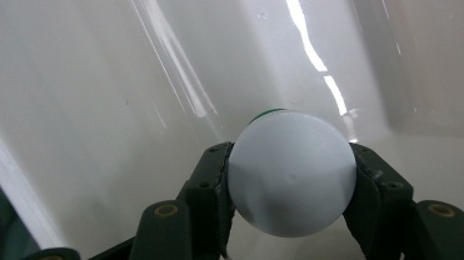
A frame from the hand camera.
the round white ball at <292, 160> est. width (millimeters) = 39
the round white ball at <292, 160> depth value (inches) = 3.2
